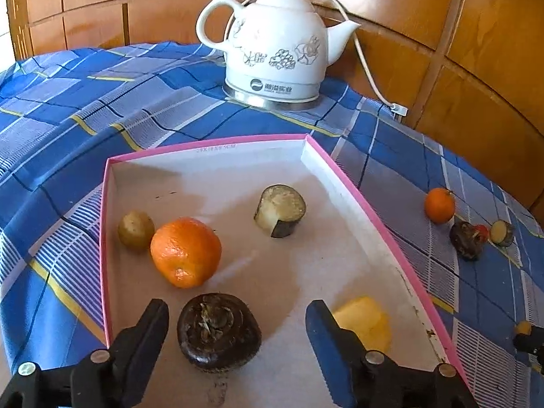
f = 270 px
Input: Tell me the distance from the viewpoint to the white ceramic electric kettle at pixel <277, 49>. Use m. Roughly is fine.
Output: Approx. 0.27m
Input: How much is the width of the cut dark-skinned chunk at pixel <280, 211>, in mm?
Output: Approx. 32mm
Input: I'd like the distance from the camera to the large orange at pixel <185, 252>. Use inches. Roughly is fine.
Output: Approx. 6in
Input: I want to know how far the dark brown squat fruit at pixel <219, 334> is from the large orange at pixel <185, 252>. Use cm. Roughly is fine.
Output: Approx. 5cm
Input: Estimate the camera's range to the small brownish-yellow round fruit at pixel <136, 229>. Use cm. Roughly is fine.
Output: Approx. 17cm
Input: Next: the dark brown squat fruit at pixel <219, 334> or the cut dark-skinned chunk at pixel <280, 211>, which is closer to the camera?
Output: The dark brown squat fruit
